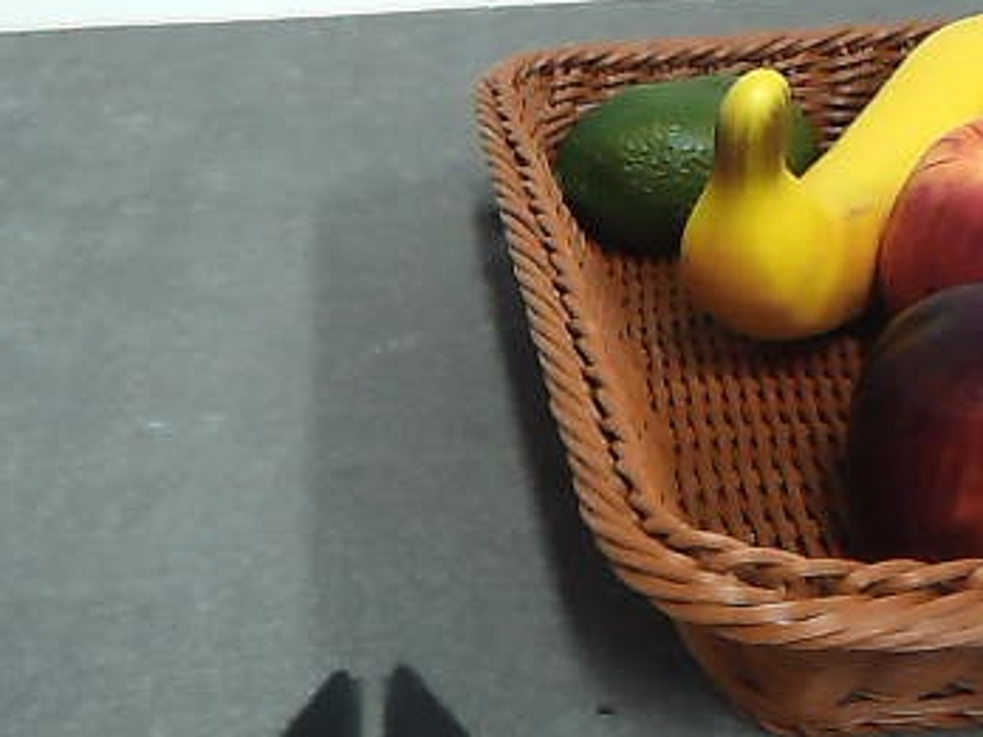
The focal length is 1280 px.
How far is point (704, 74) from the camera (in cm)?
44.5
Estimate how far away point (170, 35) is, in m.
0.688
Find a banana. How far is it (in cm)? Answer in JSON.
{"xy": [778, 249], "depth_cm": 32.2}
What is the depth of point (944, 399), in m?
0.261
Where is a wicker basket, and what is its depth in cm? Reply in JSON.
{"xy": [701, 433], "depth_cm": 34.1}
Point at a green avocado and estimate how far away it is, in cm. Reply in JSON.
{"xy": [631, 165], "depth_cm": 40.4}
